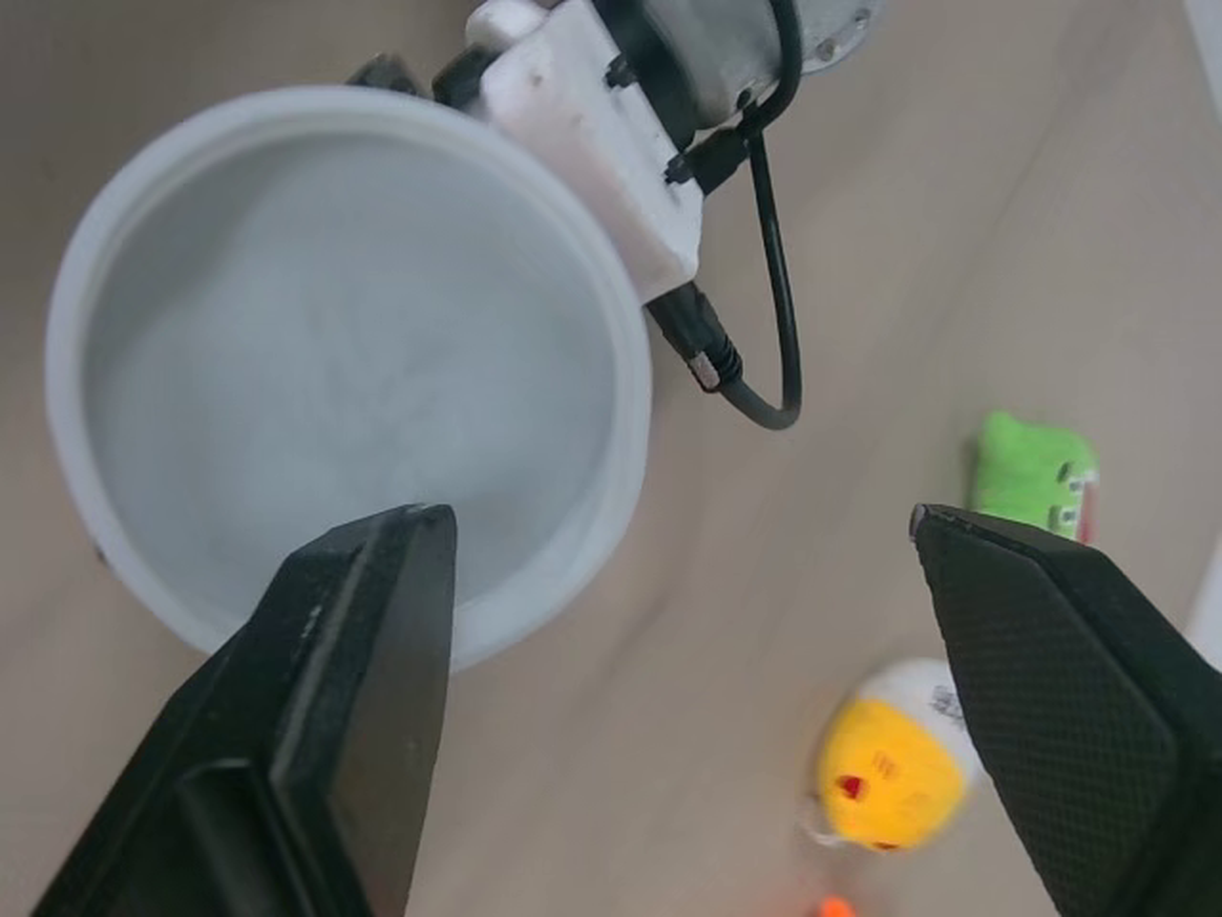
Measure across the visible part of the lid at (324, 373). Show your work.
Physical size ≈ 6.7 cm
Edges: (46, 350), (650, 401)
Size in pixels = √((650 - 46)² + (401 - 350)²) = 606 px
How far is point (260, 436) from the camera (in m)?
0.097
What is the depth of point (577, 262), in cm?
9.7
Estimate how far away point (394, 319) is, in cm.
10.1
